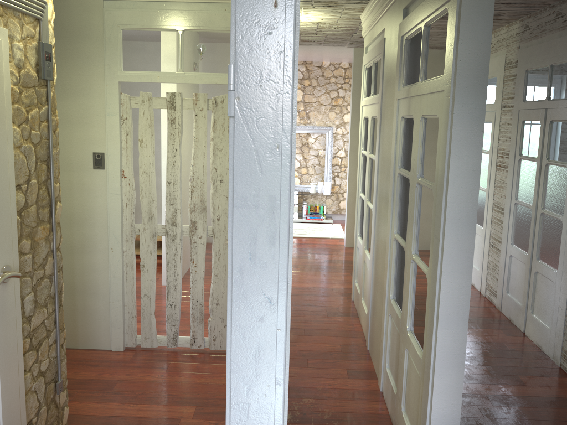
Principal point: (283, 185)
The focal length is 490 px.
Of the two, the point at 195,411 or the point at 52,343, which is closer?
the point at 52,343

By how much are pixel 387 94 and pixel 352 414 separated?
2262 mm

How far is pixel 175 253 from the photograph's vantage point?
156 inches

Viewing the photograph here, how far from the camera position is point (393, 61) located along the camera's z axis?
11.4 ft

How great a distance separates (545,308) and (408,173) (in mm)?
2289

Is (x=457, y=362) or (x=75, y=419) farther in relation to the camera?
(x=75, y=419)

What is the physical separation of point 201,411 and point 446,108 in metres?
2.47

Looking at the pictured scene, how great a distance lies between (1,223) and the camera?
2.11 m

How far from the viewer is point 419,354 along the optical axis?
2.57 metres

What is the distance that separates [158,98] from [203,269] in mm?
1407

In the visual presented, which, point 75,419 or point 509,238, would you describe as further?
point 509,238

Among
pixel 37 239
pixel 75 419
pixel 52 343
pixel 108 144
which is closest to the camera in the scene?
pixel 37 239

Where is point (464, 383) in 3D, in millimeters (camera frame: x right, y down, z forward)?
(1360, 1491, 3687)

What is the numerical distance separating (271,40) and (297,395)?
3082mm

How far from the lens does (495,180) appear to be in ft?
17.5

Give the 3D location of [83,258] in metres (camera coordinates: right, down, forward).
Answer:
(-1.61, 0.59, 3.95)

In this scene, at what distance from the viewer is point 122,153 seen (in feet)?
12.7

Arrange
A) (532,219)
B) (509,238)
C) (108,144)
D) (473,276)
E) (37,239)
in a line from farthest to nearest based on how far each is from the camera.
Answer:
1. (473,276)
2. (509,238)
3. (532,219)
4. (108,144)
5. (37,239)

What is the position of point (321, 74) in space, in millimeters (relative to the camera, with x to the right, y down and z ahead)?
(710, -2064, 9182)

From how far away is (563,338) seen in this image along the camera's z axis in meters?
3.93

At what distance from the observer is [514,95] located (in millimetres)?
4976

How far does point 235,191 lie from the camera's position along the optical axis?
972mm

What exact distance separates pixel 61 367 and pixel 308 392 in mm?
1679
